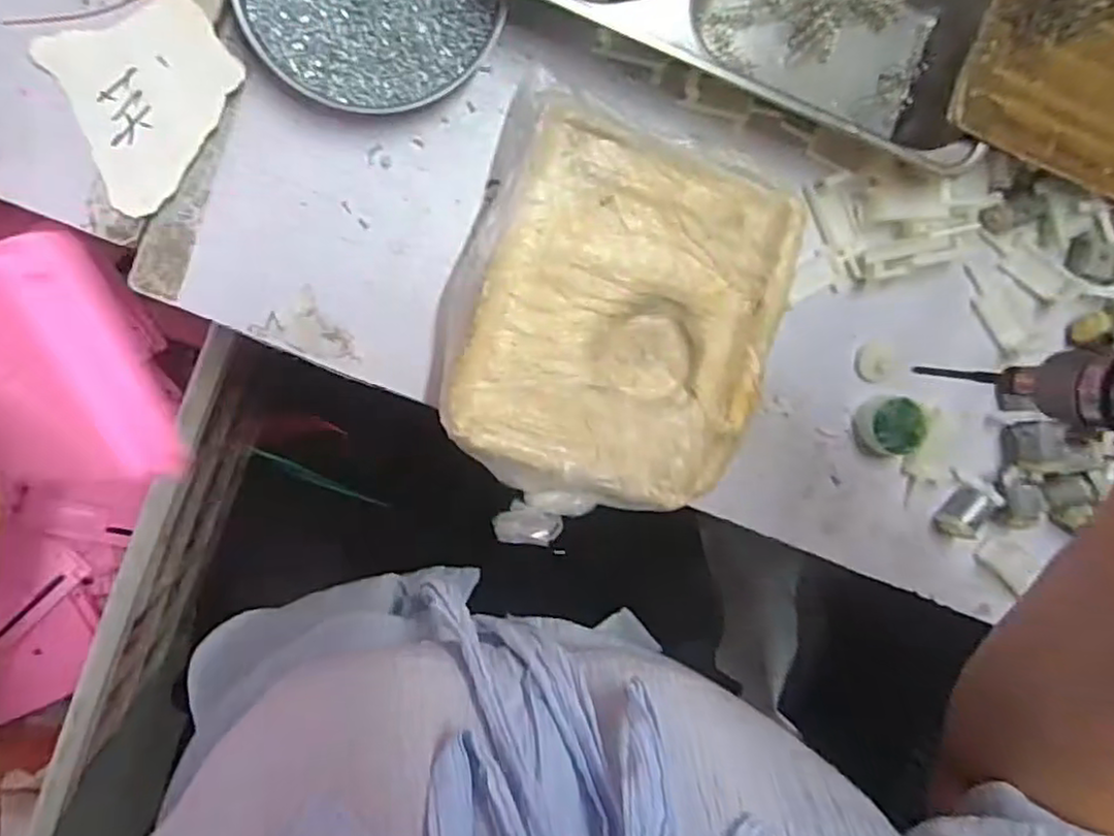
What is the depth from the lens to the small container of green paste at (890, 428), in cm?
39.3
